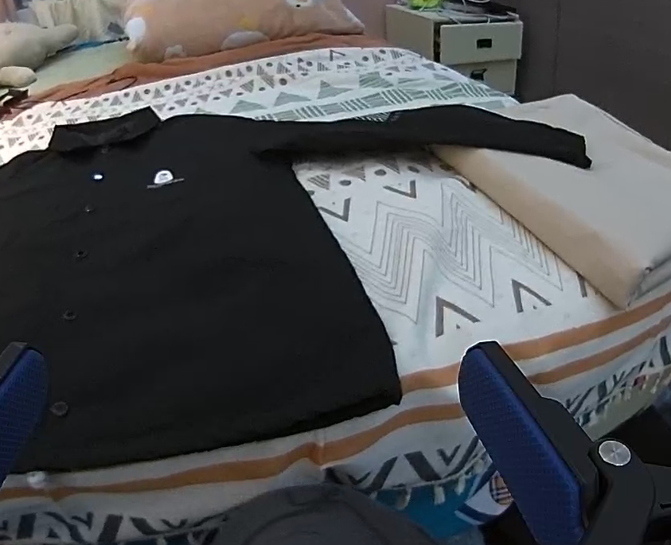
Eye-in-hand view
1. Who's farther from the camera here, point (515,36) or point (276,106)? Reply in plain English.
In this photo, of point (515,36) and point (276,106), the more distant one is point (515,36).
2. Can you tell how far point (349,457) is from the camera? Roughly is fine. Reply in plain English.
The camera sees point (349,457) at a depth of 337 mm.
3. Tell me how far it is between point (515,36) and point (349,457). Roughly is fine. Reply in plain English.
The estimated distance from point (349,457) to point (515,36) is 1751 mm.
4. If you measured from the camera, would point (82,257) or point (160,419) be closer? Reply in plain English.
Of point (82,257) and point (160,419), the shallower in depth is point (160,419).
